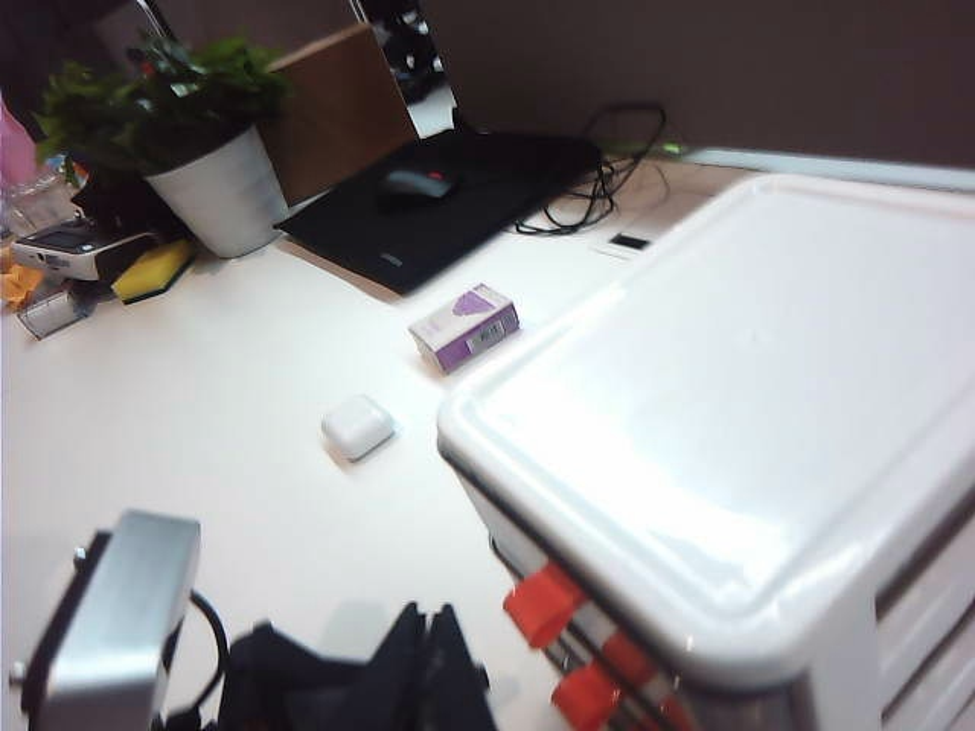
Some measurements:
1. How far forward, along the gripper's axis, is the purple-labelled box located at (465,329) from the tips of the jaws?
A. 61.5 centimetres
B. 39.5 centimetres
B
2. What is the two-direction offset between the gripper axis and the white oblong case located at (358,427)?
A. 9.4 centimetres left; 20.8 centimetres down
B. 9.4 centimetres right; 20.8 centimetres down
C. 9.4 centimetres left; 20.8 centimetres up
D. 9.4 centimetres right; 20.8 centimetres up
A
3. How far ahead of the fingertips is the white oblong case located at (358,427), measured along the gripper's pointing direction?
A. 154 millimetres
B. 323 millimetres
B
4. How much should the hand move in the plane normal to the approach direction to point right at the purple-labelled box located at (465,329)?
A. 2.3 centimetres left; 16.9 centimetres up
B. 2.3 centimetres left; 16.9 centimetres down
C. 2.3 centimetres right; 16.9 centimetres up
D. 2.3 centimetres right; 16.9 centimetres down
B
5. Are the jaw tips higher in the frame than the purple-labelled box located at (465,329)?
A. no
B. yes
A
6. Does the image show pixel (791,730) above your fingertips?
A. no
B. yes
A
